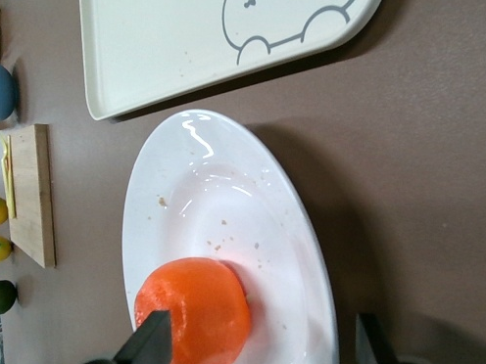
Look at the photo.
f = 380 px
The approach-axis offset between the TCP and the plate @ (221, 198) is 0.098m.
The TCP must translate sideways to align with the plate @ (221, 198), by 0.036m to the left.
